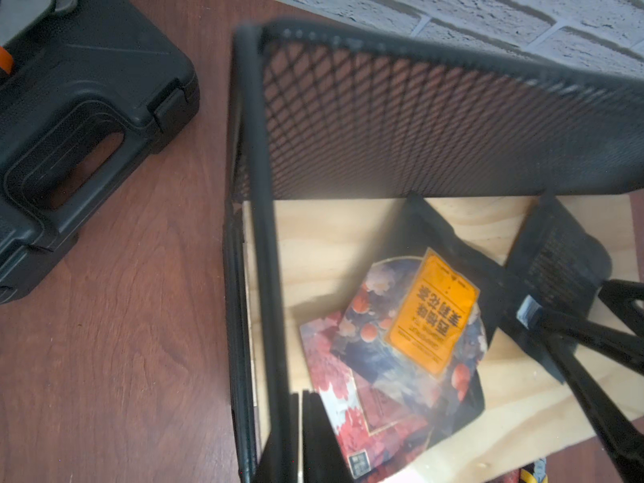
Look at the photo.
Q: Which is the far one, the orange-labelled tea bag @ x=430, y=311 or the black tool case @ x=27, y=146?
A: the black tool case
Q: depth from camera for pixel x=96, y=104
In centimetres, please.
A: 19.8 centimetres
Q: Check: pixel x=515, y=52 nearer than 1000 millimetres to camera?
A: yep
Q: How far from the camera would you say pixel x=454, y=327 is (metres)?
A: 0.139 metres
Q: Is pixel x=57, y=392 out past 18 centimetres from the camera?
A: yep
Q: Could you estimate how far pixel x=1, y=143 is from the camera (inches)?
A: 6.7 inches
